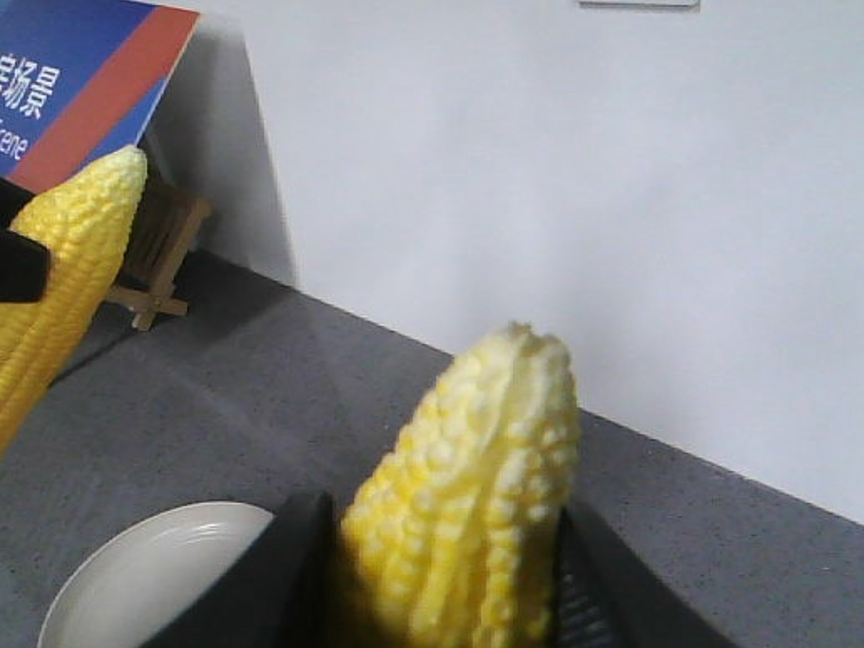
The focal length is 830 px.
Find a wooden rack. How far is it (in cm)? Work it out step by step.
Position in the image: (157, 248)
Edge pixels: (138, 328), (185, 191)
Size in the image = √((185 - 138)² + (328 - 191)²) = 145 px
Real size ≈ 17.9 cm
Depth = focal length · real size / size in the image = 830 · 17.9 / 145 = 102.5 cm
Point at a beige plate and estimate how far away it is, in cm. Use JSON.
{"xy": [139, 590], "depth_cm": 63.5}
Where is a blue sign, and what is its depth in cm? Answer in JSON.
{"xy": [47, 84], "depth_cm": 92.0}
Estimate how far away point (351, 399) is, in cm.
80.8
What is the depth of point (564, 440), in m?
0.10
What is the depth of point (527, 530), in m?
0.10
